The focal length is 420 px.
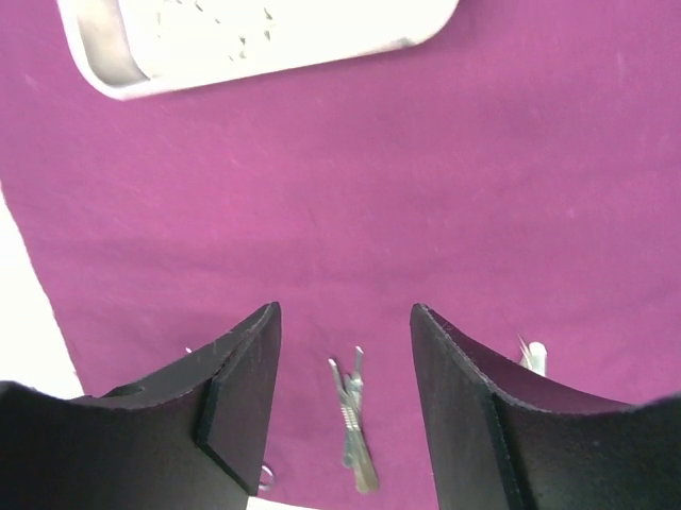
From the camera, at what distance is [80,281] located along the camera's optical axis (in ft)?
1.291

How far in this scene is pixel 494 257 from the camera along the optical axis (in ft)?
0.880

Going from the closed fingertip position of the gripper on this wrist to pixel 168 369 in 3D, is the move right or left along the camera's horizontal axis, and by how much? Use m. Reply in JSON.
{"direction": "left", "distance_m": 0.037}

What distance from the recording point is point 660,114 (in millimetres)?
217

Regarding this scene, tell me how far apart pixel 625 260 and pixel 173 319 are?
0.348 meters

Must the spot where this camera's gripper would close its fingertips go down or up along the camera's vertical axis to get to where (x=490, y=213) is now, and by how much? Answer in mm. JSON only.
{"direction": "up", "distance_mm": 48}

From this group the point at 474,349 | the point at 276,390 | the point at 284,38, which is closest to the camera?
the point at 474,349

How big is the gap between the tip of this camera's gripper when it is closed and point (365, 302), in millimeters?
160

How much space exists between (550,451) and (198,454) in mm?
53

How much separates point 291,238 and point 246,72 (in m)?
0.114

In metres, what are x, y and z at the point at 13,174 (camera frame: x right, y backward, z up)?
(-0.303, -0.373, 0.079)

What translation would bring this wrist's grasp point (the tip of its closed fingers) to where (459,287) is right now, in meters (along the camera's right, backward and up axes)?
(0.076, -0.133, 0.001)

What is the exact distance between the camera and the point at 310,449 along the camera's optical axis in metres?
0.377

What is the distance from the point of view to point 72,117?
0.331 m

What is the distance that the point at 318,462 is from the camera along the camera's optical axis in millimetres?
379

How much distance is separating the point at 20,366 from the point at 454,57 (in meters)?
0.546

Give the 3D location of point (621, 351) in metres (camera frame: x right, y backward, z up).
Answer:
(0.174, -0.264, -0.057)

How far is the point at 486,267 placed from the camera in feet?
0.892

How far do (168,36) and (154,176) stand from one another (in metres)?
0.102

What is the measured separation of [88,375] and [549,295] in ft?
1.478

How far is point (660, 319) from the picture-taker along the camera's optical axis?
251 mm

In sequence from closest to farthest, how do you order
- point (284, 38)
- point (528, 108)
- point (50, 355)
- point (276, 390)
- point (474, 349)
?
point (474, 349)
point (528, 108)
point (284, 38)
point (276, 390)
point (50, 355)

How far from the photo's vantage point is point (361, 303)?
30.9cm

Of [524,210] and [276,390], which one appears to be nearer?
[524,210]

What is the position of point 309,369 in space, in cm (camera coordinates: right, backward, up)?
(-3.3, -34.5, -8.9)

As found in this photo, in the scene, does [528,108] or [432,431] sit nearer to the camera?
[432,431]

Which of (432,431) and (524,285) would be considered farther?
(524,285)
